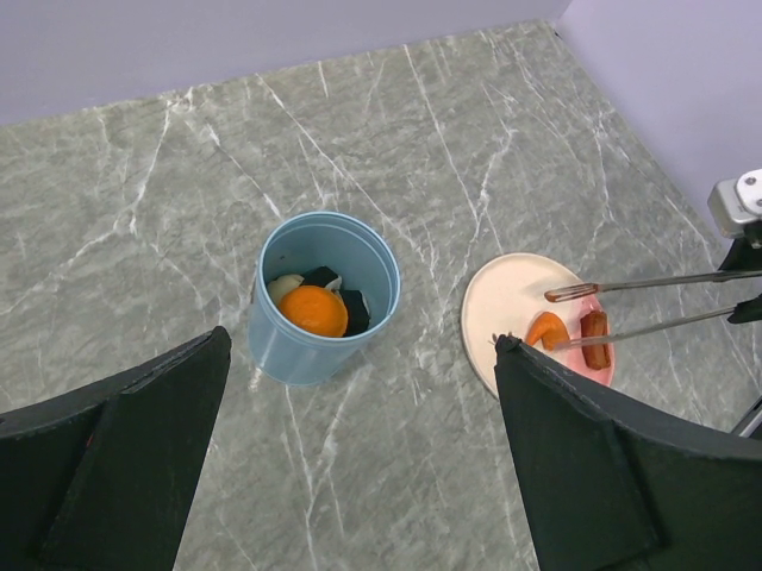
Question: you're the gripper. is the orange round at (313, 309) less than 0.4 m from your fingertips?
Answer: Yes.

